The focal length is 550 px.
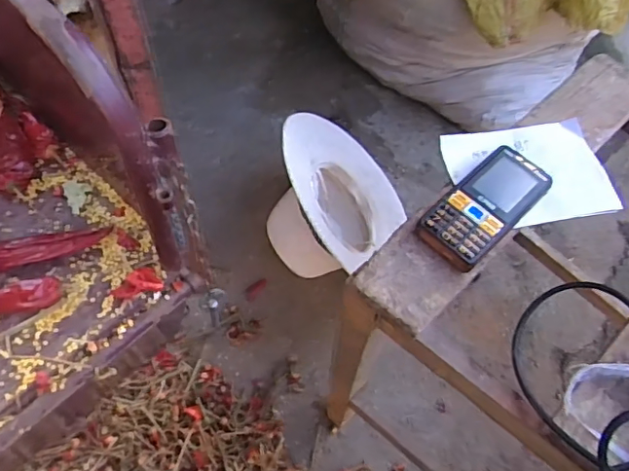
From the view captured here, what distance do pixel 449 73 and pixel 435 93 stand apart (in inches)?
1.96

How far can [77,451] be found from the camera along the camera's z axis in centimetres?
65.0

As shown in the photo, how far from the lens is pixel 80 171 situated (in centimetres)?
52.7

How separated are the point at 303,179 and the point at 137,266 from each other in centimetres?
35.1

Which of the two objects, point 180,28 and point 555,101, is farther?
point 180,28

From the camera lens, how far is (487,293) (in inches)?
35.54

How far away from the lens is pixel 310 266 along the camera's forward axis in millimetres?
857

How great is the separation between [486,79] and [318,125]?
0.351m

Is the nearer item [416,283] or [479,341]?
[416,283]

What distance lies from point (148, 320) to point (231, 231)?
1.690 feet

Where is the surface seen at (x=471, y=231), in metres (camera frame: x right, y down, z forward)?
(0.126, -0.004, 0.438)

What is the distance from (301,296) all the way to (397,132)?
0.407 metres

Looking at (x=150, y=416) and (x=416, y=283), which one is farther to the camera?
(x=150, y=416)

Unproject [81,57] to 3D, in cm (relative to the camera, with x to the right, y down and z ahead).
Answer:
(-13.6, -10.3, 31.7)

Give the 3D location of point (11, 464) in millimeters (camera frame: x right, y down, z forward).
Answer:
(-359, 271, 645)

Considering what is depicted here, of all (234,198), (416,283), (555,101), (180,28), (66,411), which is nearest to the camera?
(416,283)

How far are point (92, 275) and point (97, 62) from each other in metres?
0.210

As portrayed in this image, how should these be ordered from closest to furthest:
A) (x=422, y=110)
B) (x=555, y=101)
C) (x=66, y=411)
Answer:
(x=555, y=101)
(x=66, y=411)
(x=422, y=110)

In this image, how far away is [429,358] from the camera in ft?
1.421

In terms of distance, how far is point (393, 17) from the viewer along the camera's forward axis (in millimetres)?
941

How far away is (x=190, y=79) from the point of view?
3.708 feet

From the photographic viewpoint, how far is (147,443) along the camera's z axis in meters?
0.699

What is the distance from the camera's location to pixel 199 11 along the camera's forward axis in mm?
1301
